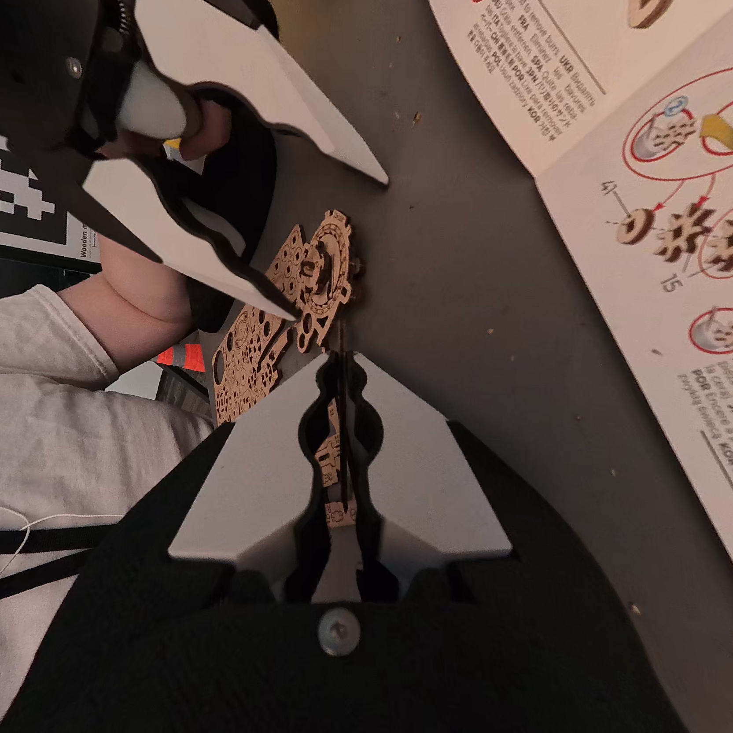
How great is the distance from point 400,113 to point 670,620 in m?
0.177

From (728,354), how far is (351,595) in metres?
0.154

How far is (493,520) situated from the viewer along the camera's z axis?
7.0 cm

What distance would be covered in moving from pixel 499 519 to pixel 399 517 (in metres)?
0.020

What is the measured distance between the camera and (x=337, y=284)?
153 mm

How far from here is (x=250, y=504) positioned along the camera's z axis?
7.0cm

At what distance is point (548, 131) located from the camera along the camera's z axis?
97 mm

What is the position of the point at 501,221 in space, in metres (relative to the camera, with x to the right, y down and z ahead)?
(0.040, -0.043, 0.111)

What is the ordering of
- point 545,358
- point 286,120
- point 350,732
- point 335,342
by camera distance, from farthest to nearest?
point 335,342 → point 286,120 → point 545,358 → point 350,732

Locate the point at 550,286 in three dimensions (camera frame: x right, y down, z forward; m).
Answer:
(0.049, -0.021, 0.099)

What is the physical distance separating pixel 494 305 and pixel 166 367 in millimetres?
2291

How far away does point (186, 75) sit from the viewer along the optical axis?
13.0cm

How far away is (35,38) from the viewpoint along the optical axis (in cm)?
12.4

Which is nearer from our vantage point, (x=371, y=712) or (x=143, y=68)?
(x=371, y=712)

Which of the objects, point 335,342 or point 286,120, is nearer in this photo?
point 286,120

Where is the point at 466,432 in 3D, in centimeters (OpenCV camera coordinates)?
(2.6, 1.8, 9.3)

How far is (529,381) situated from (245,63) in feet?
0.469

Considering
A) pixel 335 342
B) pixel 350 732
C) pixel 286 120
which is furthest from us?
pixel 335 342

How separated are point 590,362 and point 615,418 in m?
0.014

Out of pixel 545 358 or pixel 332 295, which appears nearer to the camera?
pixel 545 358

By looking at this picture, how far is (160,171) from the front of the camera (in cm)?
15.2

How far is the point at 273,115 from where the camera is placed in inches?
5.24

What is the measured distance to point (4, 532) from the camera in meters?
0.231
